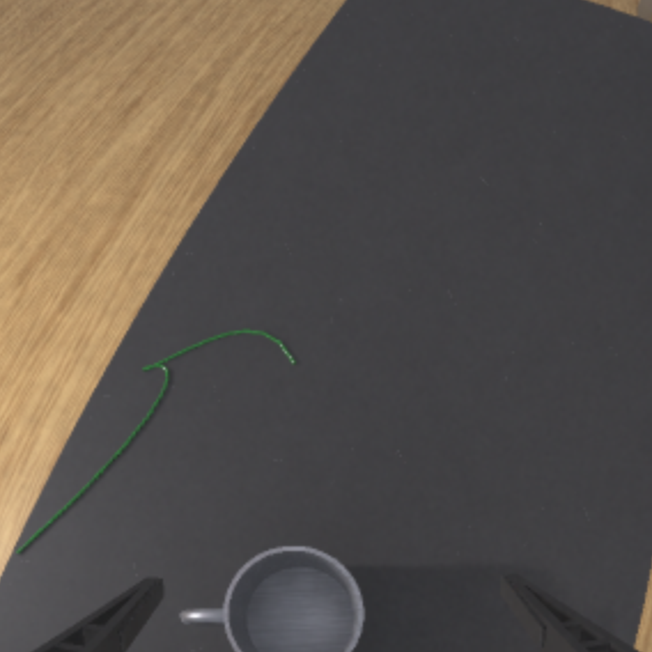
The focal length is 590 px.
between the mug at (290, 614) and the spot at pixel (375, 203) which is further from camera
spot at pixel (375, 203)
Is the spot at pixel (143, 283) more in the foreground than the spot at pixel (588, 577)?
No.
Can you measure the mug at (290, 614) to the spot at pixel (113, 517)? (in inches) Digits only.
6.5
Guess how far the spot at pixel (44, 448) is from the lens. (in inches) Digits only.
52.6
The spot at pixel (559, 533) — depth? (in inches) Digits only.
17.2
